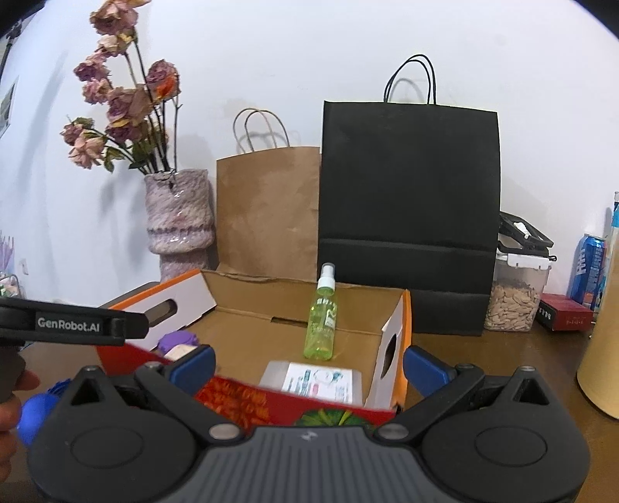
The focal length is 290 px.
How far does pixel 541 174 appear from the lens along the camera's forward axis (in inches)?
14.75

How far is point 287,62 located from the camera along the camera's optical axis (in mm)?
430

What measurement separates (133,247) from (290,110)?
52.0cm

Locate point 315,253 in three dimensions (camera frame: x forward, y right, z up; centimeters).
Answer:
(44.8, 0.7, 4.1)

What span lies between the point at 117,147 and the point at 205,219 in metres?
0.269

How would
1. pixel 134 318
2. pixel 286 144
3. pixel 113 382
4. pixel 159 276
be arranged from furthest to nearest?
pixel 159 276
pixel 286 144
pixel 134 318
pixel 113 382

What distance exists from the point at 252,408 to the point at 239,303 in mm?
275

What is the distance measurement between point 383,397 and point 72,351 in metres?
0.425

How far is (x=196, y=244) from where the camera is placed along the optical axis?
481 mm

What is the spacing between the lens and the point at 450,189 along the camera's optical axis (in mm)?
337

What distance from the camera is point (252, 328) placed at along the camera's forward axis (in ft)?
1.348

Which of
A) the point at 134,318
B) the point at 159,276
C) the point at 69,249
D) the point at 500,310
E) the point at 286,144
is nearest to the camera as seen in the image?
the point at 134,318

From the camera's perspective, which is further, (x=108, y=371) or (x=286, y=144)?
(x=286, y=144)

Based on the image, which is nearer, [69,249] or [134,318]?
[134,318]

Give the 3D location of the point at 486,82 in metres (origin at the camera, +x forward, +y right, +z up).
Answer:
(0.352, 0.315, 0.353)

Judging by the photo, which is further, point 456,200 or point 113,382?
point 456,200

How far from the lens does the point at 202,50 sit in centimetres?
45.3

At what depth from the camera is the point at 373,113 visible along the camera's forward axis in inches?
13.50

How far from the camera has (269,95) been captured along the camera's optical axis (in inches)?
18.13

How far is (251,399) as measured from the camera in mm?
189

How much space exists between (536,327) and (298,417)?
1.431 feet

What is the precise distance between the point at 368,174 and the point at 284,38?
0.357 metres

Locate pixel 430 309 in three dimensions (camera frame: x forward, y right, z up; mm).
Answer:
(385, 171, -43)
